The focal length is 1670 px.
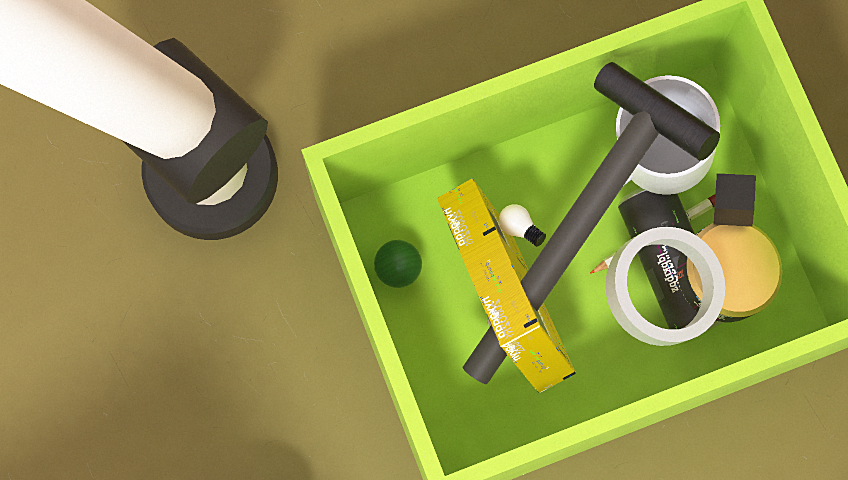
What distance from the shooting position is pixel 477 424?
147.8 cm

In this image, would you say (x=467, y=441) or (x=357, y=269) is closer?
(x=357, y=269)

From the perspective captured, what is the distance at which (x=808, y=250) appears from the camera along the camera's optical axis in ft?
4.83

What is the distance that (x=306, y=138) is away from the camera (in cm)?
153.6

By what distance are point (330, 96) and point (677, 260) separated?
1.157 ft

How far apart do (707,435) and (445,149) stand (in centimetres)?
34.2

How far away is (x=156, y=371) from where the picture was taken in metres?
1.49

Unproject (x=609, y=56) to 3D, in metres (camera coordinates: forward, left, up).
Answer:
(1.389, -0.154, 0.152)

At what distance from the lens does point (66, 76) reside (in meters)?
1.00

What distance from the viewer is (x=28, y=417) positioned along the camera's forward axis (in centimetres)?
148.4

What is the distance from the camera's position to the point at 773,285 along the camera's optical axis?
4.668 ft

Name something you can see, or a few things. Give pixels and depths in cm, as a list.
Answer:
- hammer (602, 189): 134.3 cm
- can (740, 269): 142.1 cm

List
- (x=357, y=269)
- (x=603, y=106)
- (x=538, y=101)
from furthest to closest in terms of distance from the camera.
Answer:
(x=603, y=106) > (x=538, y=101) > (x=357, y=269)

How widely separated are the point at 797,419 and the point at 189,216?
22.34 inches

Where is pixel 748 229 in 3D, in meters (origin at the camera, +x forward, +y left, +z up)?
(1.430, -0.277, 0.009)

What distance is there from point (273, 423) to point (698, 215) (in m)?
0.42

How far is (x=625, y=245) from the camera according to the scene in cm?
138.4

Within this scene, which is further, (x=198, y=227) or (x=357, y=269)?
(x=198, y=227)
